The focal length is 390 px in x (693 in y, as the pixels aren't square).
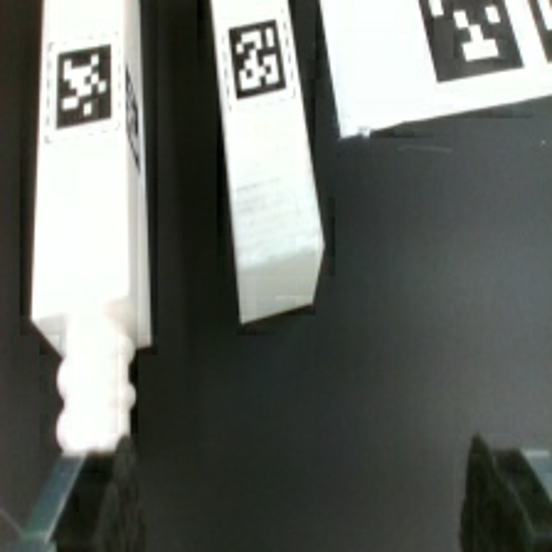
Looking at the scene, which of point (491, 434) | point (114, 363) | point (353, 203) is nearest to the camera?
point (114, 363)

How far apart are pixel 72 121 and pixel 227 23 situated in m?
0.06

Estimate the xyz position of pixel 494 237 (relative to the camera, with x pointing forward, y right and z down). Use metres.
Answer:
(0.175, 0.096, -0.009)

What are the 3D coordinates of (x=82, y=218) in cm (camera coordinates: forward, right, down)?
(13.3, -6.7, -1.0)

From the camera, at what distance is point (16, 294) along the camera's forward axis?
0.16m

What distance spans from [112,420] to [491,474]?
0.11 metres

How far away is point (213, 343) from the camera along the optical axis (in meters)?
0.16

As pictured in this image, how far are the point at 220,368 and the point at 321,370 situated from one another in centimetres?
4.0

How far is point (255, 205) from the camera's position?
13.7 centimetres

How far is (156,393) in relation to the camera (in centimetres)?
15.0

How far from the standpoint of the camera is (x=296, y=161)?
14.3cm

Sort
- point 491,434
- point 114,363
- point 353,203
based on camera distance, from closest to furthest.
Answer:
point 114,363, point 491,434, point 353,203

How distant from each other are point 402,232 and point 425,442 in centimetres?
5.2

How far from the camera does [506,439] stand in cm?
15.3

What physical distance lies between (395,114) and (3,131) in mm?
180

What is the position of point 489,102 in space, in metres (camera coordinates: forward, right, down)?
(0.193, 0.103, -0.047)

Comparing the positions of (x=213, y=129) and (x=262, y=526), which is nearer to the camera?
(x=262, y=526)

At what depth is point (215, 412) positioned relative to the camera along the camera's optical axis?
0.15 m

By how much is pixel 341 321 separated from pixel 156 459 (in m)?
0.08

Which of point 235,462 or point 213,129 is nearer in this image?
point 235,462

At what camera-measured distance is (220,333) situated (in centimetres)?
15.7

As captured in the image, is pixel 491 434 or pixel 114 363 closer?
pixel 114 363

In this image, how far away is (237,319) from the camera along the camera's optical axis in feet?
0.52
